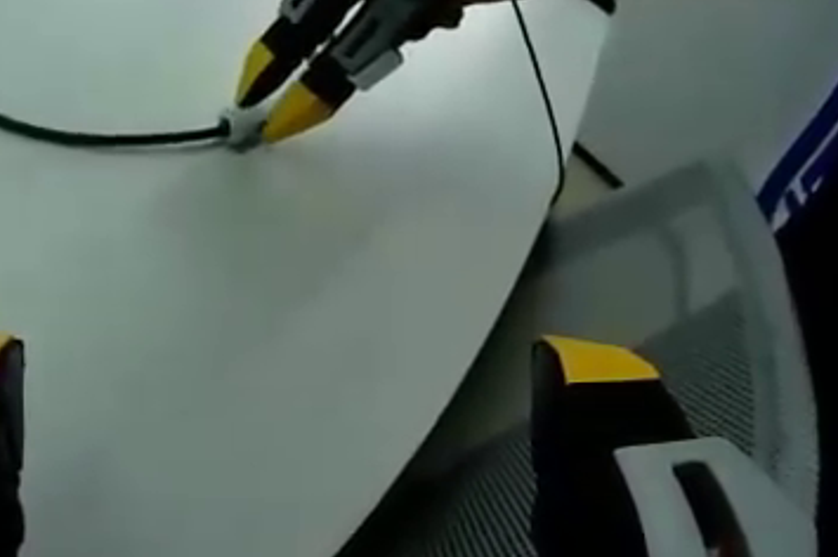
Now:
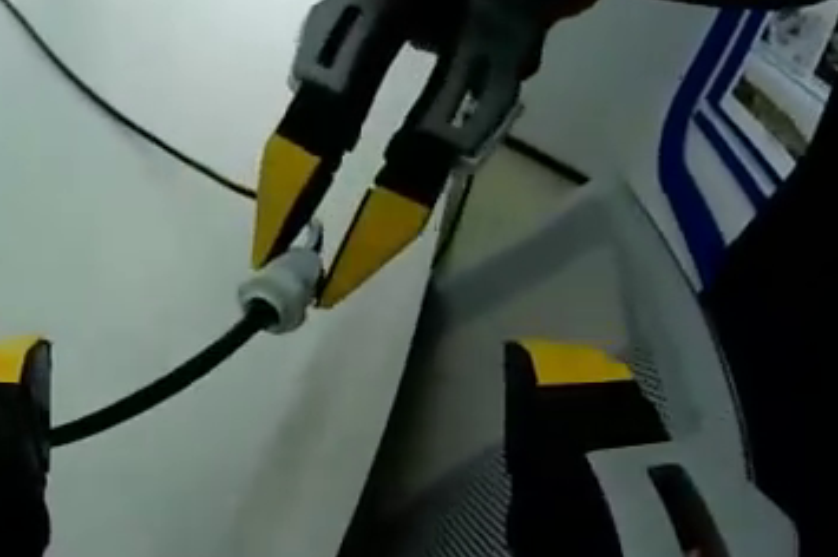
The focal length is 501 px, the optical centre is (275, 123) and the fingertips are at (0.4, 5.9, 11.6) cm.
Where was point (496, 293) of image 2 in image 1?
[599, 238]
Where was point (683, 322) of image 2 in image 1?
[767, 270]
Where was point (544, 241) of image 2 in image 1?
[646, 196]
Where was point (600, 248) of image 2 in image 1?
[701, 208]
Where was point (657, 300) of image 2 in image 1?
[748, 254]
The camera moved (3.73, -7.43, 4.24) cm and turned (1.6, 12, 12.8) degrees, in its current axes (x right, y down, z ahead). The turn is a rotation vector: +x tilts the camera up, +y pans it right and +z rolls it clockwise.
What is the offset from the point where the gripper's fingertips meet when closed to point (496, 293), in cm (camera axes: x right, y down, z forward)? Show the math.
Match in image 1: (599, 238)
Lens distortion: too large to triangulate
Estimated depth ≈ 31.6 cm
Right of the camera ≈ 15.7 cm
Down from the camera ≈ 12.1 cm
Offset = (right, down, depth) − fingertips = (15.7, 12.1, 31.6) − (0.4, 5.9, 11.6) = (15.3, 6.2, 20.0) cm
Between the fingers? no
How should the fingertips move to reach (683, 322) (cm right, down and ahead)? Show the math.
Match in image 1: (767, 270)
Lens distortion: too large to triangulate
Estimated depth ≈ 17.8 cm
Right of the camera ≈ 21.0 cm
Down from the camera ≈ 10.2 cm
Offset = (right, down, depth) − fingertips = (21.0, 10.2, 17.8) − (0.4, 5.9, 11.6) = (20.6, 4.3, 6.2) cm
Between the fingers? no
